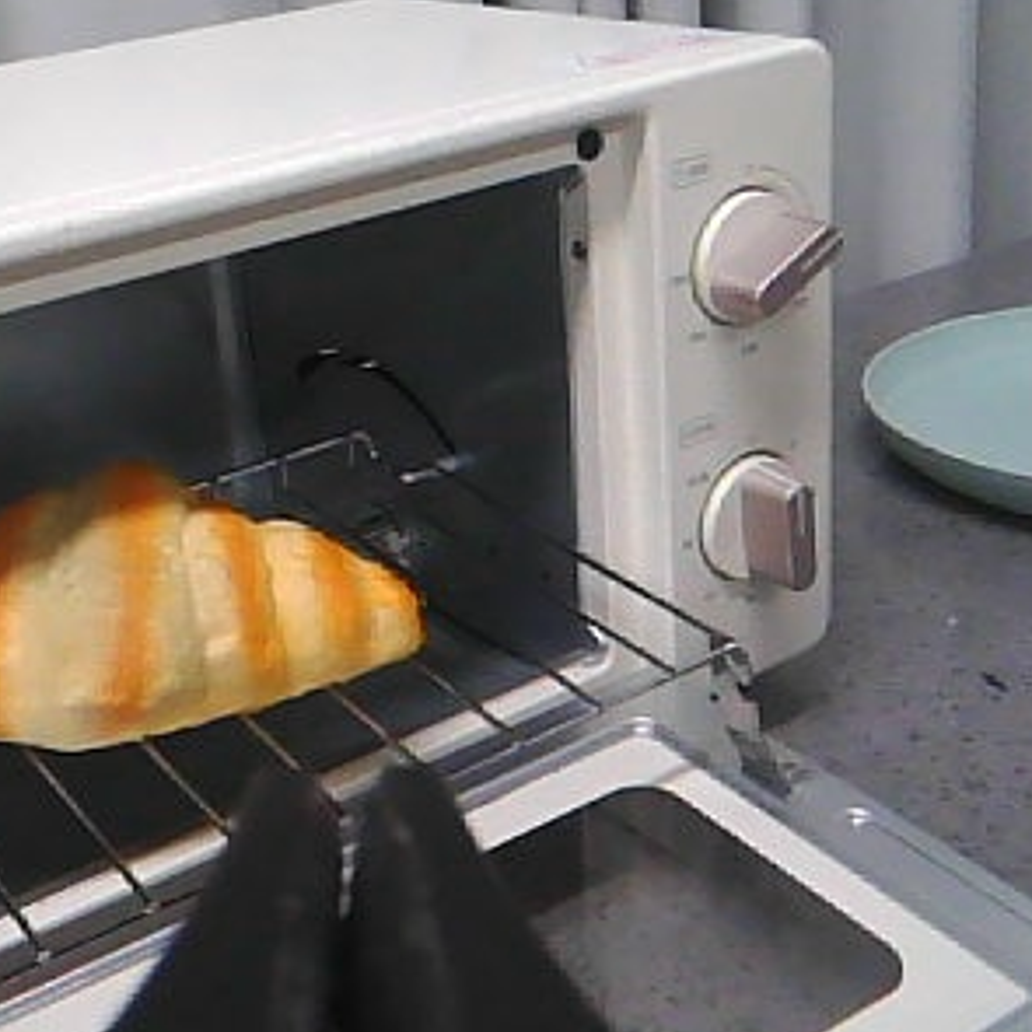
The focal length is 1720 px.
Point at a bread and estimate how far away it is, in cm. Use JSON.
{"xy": [113, 610], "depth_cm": 37.7}
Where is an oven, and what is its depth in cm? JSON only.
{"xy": [456, 288], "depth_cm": 49.9}
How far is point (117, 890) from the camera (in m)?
0.405
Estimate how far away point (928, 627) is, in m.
0.557
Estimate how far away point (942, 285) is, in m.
0.867
